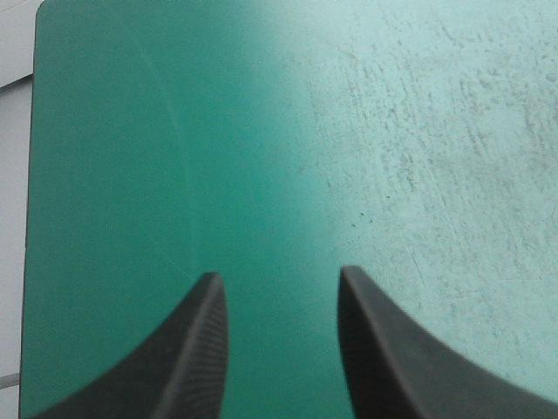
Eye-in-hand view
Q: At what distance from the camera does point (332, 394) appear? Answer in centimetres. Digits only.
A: 36.3
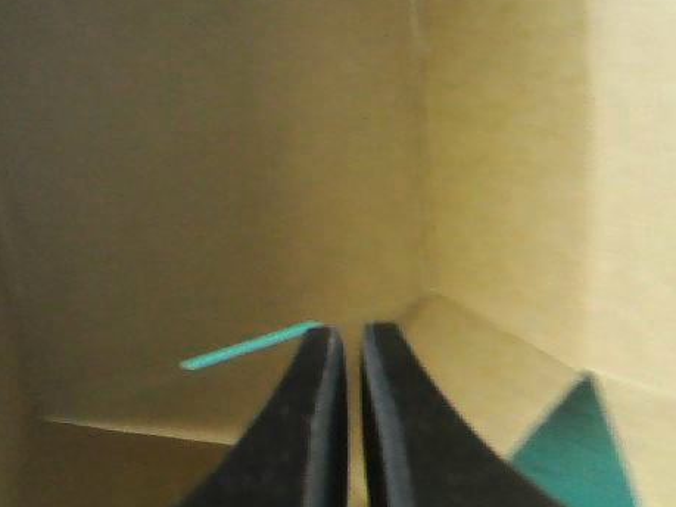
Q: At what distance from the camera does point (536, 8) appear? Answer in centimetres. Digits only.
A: 25.0
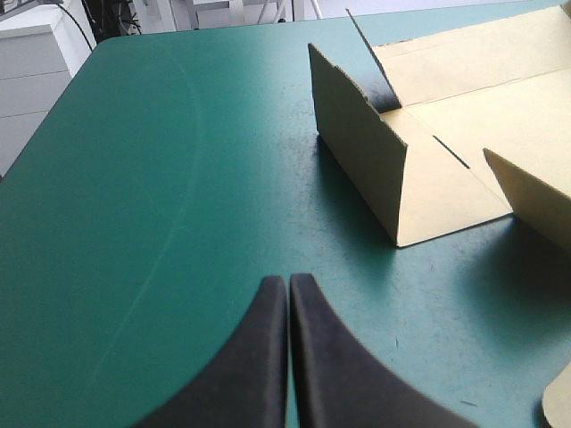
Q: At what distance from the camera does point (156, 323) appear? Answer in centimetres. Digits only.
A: 30.8
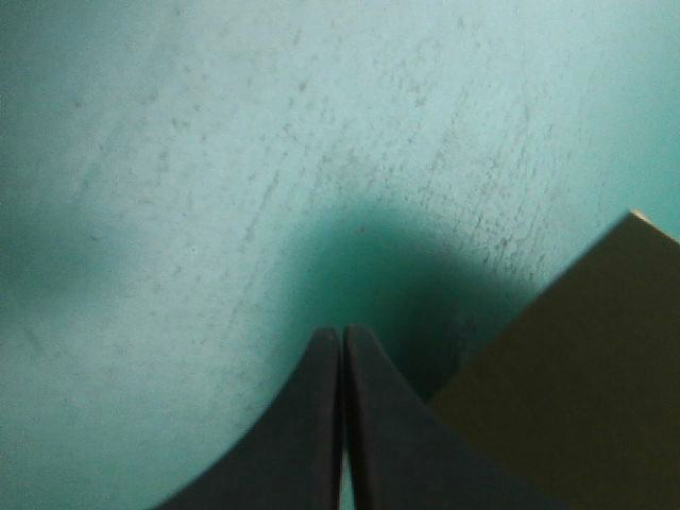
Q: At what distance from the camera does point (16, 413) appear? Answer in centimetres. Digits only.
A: 19.3
